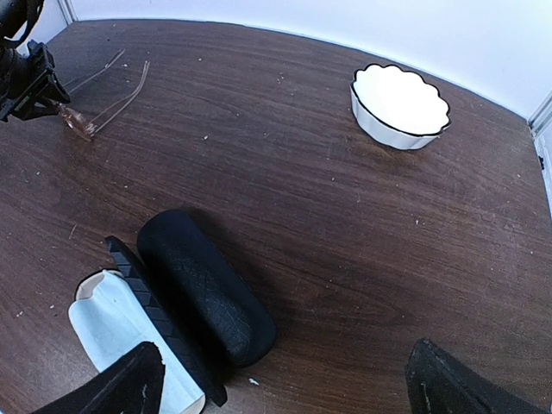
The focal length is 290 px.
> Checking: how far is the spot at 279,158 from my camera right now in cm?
33.2 centimetres
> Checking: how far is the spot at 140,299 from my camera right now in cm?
18.0 centimetres
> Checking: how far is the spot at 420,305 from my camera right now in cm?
25.6 centimetres
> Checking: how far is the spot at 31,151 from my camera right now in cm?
32.8 centimetres
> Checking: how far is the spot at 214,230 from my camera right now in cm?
28.6 centimetres
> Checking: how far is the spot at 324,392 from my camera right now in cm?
21.6 centimetres
